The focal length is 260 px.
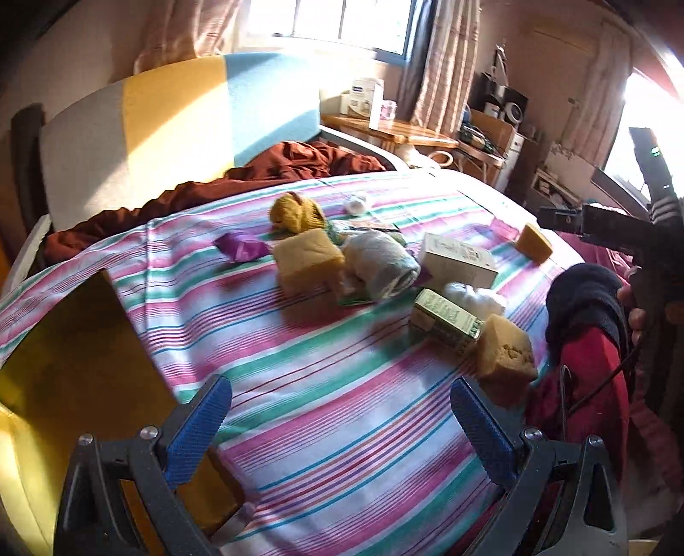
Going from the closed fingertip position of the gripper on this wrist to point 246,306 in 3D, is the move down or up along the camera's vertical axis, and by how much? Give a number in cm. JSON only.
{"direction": "up", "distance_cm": 2.7}

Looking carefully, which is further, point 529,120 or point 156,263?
point 529,120

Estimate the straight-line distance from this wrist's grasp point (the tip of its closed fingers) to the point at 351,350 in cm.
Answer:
10.5

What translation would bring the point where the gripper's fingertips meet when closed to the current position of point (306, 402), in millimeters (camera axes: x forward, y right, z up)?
(64, -26, -46)

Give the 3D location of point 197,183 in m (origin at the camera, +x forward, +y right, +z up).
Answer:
(0.390, -0.258, 0.208)

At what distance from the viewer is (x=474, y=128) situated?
57.77 inches

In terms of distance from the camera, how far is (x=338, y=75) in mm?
1021

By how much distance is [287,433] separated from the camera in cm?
17.4

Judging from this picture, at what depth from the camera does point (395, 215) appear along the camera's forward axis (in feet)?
1.409

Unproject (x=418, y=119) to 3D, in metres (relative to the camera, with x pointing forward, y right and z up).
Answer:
(1.306, 0.488, 1.124)

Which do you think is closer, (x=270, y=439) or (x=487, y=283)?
(x=270, y=439)

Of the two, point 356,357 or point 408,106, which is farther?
point 408,106

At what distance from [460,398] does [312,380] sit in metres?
0.136

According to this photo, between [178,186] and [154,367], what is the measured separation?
1.108 feet

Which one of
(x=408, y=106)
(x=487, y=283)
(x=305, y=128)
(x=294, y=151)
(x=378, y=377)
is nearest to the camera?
(x=378, y=377)

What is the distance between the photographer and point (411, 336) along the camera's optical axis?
0.824 ft

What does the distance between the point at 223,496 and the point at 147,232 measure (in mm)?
380

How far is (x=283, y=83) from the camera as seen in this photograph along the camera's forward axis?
0.711 metres

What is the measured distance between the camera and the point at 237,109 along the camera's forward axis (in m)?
0.686

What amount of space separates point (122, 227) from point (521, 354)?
24.80 inches

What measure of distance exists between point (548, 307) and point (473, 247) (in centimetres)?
14.1

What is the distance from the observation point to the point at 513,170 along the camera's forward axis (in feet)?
6.516

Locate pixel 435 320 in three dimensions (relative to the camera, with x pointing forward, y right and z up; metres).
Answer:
(0.231, 0.088, -0.020)

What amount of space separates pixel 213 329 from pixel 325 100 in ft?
4.534

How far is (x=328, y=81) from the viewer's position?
1022 mm

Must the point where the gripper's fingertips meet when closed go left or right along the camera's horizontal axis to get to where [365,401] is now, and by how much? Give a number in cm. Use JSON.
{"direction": "right", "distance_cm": 2.0}

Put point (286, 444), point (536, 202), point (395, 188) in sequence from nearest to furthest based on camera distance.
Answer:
point (286, 444) < point (395, 188) < point (536, 202)
